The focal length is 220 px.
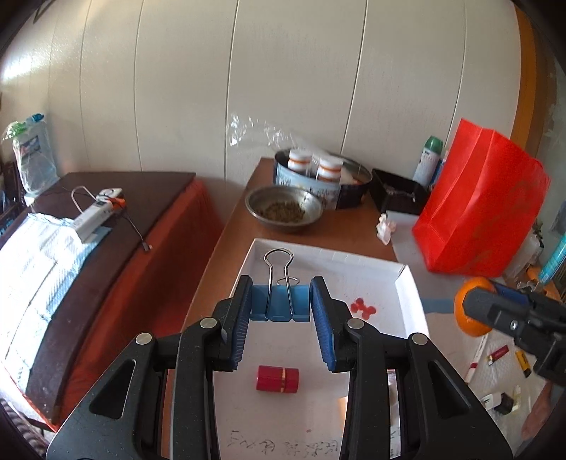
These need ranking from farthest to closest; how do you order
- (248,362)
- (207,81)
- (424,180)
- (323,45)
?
(424,180) > (207,81) > (323,45) > (248,362)

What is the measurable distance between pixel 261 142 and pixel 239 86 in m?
0.211

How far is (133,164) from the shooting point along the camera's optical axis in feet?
2.447

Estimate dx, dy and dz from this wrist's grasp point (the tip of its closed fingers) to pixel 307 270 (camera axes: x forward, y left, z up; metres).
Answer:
(0.204, -0.043, -0.025)

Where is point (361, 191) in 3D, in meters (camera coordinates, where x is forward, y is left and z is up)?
(0.484, -0.191, 0.093)

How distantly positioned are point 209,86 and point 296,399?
78.8 centimetres

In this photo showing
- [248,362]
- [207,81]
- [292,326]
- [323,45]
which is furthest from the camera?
[207,81]

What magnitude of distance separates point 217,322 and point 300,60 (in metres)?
0.693

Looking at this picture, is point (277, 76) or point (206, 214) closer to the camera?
point (277, 76)

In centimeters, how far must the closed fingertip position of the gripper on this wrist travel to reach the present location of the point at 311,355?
15.0

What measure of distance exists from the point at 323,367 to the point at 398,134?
0.705 metres

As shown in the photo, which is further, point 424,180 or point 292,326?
point 424,180

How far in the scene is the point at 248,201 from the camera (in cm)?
39.8

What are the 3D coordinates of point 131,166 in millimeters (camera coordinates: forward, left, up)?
(753, 644, 279)

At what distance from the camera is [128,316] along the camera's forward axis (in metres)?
0.339

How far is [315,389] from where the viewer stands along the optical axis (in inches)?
7.51

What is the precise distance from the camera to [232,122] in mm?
562

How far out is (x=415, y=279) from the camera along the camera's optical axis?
33.9 centimetres

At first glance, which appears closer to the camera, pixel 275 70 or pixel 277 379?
pixel 277 379

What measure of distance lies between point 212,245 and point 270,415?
2.358 ft

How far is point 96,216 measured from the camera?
0.427 m

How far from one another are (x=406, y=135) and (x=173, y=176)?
2.717ft

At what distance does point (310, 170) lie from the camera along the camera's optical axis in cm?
48.3

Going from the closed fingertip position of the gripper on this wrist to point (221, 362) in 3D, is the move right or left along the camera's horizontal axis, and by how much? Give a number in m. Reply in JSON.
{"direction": "left", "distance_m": 0.020}

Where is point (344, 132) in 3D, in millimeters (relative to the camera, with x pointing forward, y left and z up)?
(629, -206, 316)

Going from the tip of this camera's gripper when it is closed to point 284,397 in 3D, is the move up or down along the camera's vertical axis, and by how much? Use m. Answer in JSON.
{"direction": "down", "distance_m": 0.140}

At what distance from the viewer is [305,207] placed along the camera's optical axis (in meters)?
0.455
